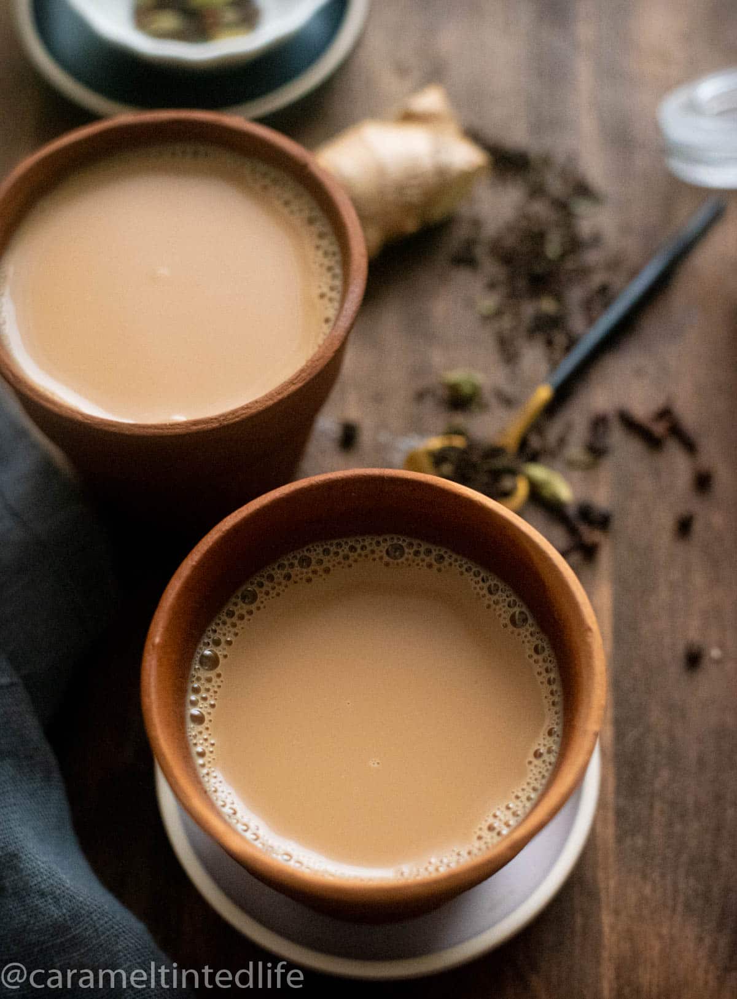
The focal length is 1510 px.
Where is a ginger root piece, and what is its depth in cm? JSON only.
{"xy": [405, 167], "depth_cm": 35.2}
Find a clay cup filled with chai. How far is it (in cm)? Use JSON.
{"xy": [373, 689], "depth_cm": 28.2}
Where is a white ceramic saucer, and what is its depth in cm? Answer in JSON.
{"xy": [389, 940], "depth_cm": 28.4}
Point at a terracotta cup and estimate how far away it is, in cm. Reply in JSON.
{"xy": [365, 518], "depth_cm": 28.8}
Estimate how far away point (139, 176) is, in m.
0.315
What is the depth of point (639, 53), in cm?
40.0
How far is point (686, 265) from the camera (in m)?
0.371
